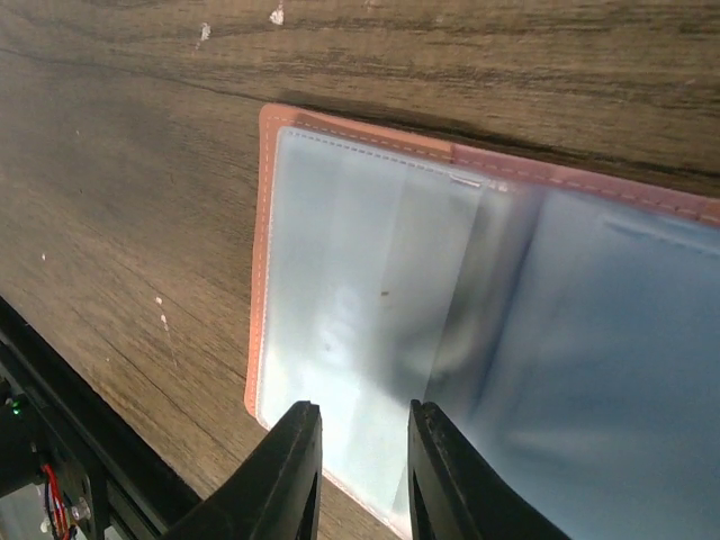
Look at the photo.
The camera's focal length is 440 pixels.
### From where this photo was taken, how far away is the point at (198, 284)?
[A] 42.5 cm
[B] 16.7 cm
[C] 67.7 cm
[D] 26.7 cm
[B] 16.7 cm

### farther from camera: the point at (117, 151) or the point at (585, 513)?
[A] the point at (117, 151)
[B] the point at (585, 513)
[A] the point at (117, 151)

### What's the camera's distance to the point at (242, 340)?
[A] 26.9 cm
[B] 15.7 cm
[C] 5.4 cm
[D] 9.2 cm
[B] 15.7 cm

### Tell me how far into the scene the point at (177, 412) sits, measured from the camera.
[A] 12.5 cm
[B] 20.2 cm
[B] 20.2 cm

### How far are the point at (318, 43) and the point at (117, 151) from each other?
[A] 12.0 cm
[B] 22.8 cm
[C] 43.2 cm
[A] 12.0 cm

